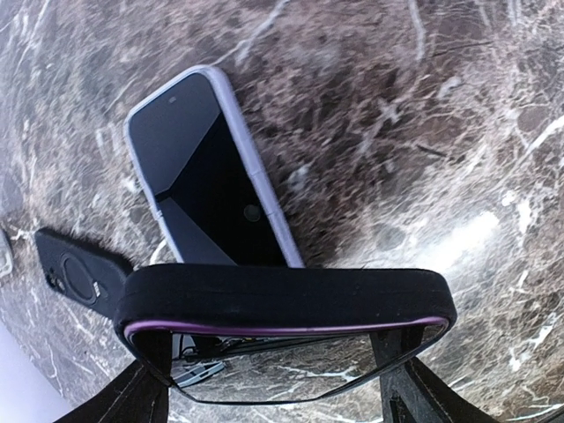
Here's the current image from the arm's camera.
In this image, the depth of the point at 256,220 is roughly 6.2 in.
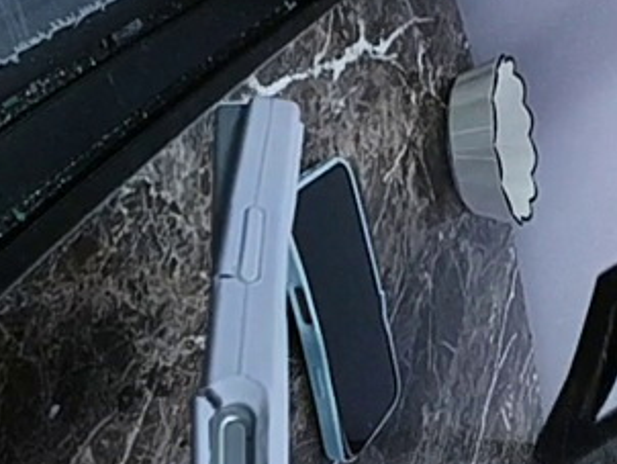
In this image, the depth of the point at 29,99 is roughly 8.2 in.
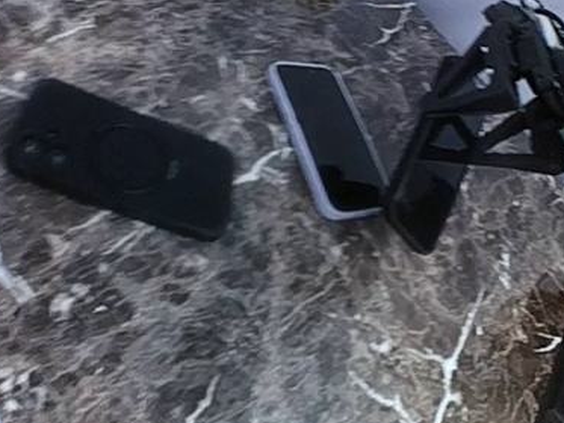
In this image, the depth of the point at 393,3 is roughly 25.1 in.
